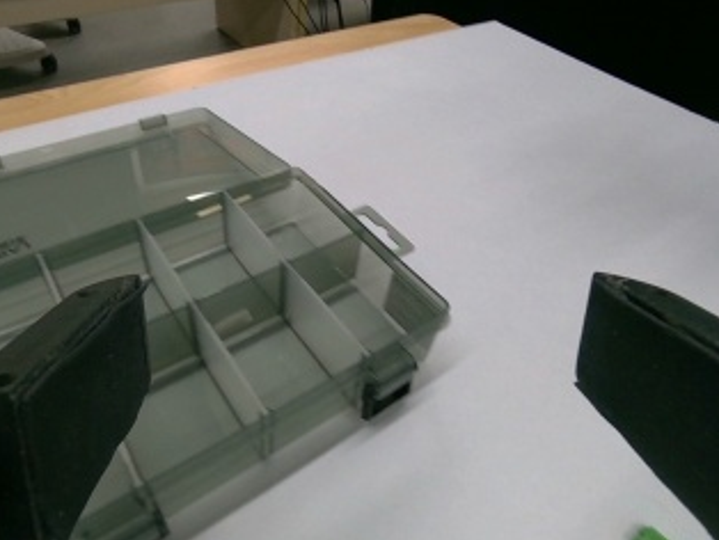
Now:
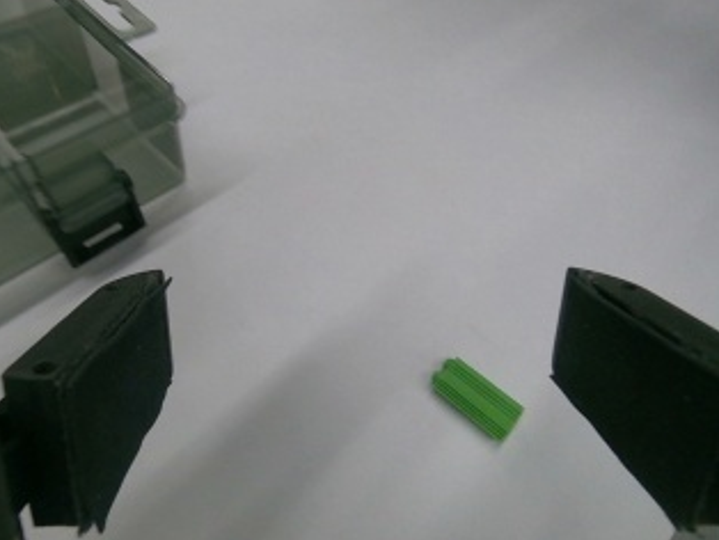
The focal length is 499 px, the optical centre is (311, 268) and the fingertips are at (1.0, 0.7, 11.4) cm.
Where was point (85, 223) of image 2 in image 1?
[388, 394]
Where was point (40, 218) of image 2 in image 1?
[362, 389]
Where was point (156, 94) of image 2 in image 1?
[436, 311]
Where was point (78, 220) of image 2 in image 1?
[386, 392]
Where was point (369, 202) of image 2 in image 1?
[560, 386]
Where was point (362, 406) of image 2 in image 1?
out of view
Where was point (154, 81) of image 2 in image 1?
[434, 301]
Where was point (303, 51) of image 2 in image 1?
[491, 254]
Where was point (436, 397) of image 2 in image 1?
out of view
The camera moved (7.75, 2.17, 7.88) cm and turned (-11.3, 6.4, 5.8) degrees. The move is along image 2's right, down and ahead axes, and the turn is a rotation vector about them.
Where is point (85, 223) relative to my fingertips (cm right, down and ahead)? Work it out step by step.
In image 1: (388, 394)
Lens distortion: small
Without the rotation = (388, 394) rotated by (11.3, -6.4, -5.8) degrees = (337, 287)
Shift in x = 337 - 85 = 252 px
Pixels from centre = 337 - 311 = 26 px
Depth = (focal length * move right - pixels from centre * move ahead) / shift = (499 * 7.75 - 26 * 7.88) / 252 = (3867.25 - 204.88) / 252 = 3662.37 / 252 = 14.5 cm
Right of the camera = (x - centre x) * depth / focal length = (85 - 311) * 14.5 / 499 = -6.6 cm
Down from the camera = (y - centre y) * depth / focal length = (223 - 268) * 14.5 / 499 = -1.3 cm
From the fingertips = (right, down, depth) - fingertips = (-6.6, -1.3, 14.5) - (1.0, 0.7, 11.4) = (-7.6, -2.0, 3.1) cm
Is that point where the fingertips would close? no
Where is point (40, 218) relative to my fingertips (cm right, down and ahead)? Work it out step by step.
In image 1: (362, 389)
Lens distortion: small
Without the rotation = (362, 389) rotated by (11.3, -6.4, -5.8) degrees = (312, 285)
Shift in x = 312 - 40 = 272 px
Pixels from centre = 312 - 311 = 1 px
Depth = (focal length * move right - pixels from centre * move ahead) / shift = (499 * 7.75 - 1 * 7.88) / 272 = (3867.25 - 7.88) / 272 = 3859.37 / 272 = 14.2 cm
Right of the camera = (x - centre x) * depth / focal length = (40 - 311) * 14.2 / 499 = -7.7 cm
Down from the camera = (y - centre y) * depth / focal length = (218 - 268) * 14.2 / 499 = -1.4 cm
From the fingertips = (right, down, depth) - fingertips = (-7.7, -1.4, 14.2) - (1.0, 0.7, 11.4) = (-8.7, -2.1, 2.8) cm
Is that point where the fingertips would close? no
